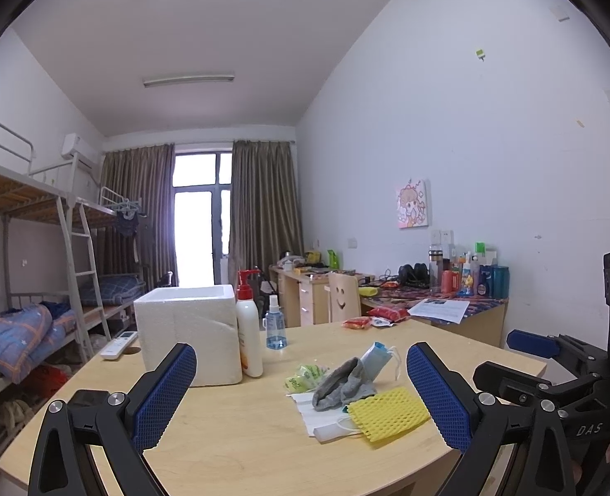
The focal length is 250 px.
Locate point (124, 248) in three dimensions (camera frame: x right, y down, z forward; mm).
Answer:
(-2726, -54, 3152)

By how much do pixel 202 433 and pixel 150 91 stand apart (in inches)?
144.83

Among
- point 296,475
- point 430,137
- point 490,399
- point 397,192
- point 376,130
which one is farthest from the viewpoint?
point 376,130

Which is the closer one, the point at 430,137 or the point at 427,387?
the point at 427,387

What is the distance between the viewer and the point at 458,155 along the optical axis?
1.160 meters

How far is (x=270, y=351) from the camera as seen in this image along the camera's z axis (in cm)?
55.5

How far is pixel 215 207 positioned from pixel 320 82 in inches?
95.20

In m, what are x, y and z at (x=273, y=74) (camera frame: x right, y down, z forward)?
(-0.370, -2.154, 2.607)

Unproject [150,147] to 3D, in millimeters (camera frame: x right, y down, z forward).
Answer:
(-2461, -1673, 3340)

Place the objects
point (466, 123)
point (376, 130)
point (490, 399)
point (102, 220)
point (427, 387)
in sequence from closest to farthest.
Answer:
point (490, 399) → point (427, 387) → point (466, 123) → point (376, 130) → point (102, 220)

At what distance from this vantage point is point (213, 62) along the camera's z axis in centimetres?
219.9

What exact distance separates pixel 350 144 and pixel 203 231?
8.409 feet

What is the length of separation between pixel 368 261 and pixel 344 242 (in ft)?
1.673

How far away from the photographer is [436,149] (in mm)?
1313

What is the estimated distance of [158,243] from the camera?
10.986 ft

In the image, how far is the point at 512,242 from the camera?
879 millimetres

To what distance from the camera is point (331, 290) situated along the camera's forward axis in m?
1.423

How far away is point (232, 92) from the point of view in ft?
9.501

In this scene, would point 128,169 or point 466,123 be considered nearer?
point 466,123

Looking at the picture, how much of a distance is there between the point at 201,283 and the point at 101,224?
1803mm

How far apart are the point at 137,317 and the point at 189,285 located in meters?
3.656

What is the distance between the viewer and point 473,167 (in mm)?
1067

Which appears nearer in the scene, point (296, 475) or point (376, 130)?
point (296, 475)
